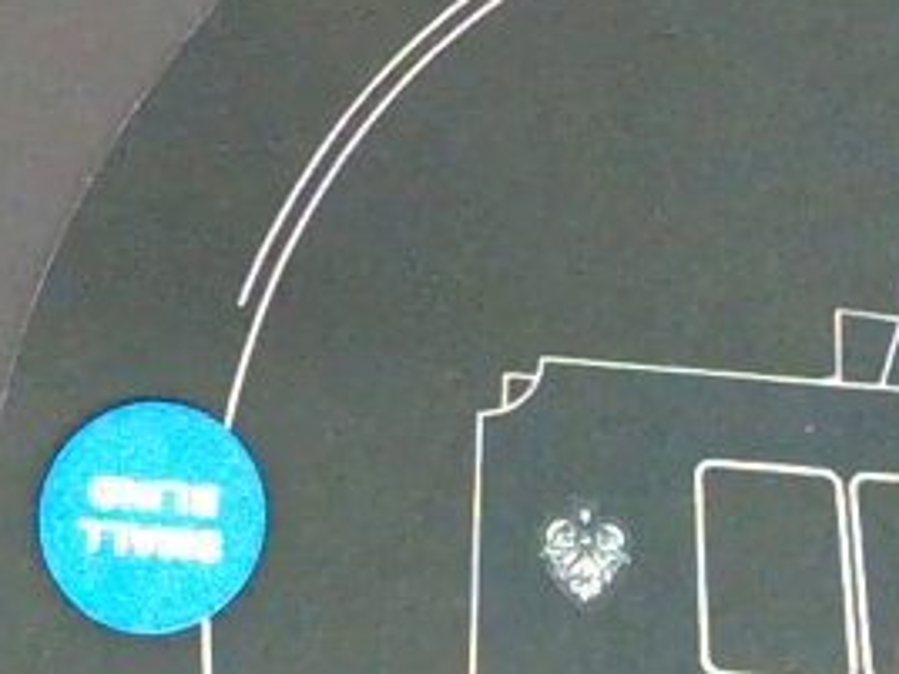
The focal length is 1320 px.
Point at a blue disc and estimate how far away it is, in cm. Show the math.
Location: (149, 494)
Opposite edges: (154, 400), (154, 635)
Size in the image = 635 - 400 = 235 px
True size ≈ 4.9 cm
Depth = focal length · true size / size in the image = 1320 · 4.9 / 235 = 27.5 cm
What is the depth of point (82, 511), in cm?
28.4
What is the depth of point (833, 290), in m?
0.314
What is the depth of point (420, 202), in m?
0.319
